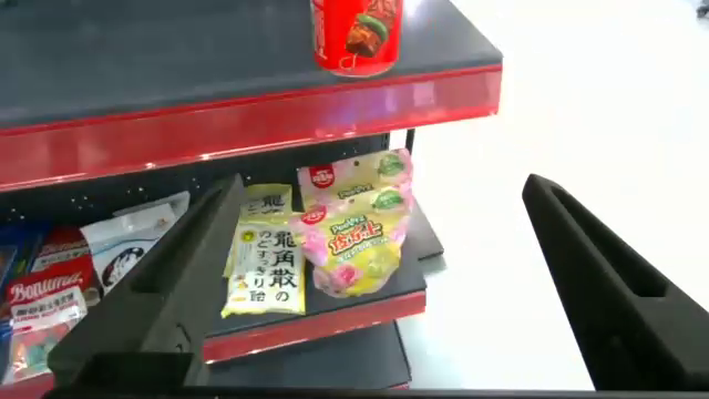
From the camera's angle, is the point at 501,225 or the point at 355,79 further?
the point at 501,225

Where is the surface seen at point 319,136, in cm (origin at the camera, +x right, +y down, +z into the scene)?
(-2.4, -4.6, 27.1)

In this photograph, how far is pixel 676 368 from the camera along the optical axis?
0.060m

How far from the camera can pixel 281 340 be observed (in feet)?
2.011

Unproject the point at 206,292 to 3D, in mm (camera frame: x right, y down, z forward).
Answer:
(-38, 25, 94)

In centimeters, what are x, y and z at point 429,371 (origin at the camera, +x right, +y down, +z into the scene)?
(23.9, 53.1, 109.3)

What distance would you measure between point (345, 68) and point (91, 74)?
0.195 metres

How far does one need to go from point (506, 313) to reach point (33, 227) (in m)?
1.281

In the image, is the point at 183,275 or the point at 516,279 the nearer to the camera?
the point at 183,275

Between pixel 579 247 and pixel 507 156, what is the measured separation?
1686mm

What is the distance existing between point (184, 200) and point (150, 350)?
2.236ft

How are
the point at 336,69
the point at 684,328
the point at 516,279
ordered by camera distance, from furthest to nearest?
the point at 516,279 → the point at 336,69 → the point at 684,328

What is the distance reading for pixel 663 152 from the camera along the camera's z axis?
1585mm

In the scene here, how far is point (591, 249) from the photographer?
85 millimetres

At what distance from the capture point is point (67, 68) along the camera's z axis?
0.283 meters

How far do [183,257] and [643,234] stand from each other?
176.9 centimetres

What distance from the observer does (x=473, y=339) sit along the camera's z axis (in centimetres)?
114.9

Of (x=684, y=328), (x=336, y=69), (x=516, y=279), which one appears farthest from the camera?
(x=516, y=279)

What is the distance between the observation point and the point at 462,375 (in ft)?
3.572

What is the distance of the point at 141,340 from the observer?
0.216ft

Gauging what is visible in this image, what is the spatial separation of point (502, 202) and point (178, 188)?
1.235 metres

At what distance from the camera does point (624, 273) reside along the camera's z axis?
8.2cm

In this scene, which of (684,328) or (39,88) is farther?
(39,88)
